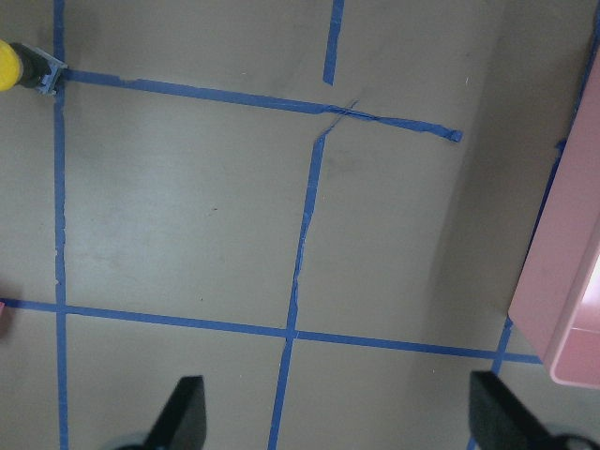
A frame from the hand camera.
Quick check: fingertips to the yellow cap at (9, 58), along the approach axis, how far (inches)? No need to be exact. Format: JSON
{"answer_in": 7}
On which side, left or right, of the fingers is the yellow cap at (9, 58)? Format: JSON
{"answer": "left"}
